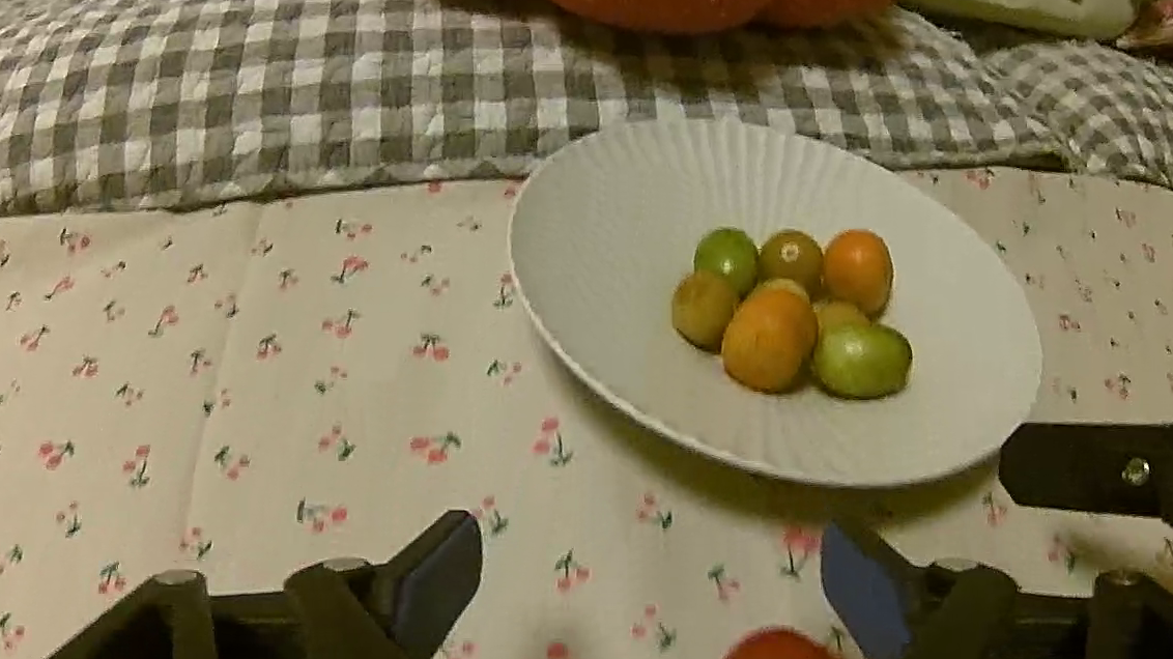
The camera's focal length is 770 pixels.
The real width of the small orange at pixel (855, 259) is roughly 30 mm.
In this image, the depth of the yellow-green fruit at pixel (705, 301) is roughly 281 mm.
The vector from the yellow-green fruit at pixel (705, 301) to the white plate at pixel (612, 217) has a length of 62 mm.
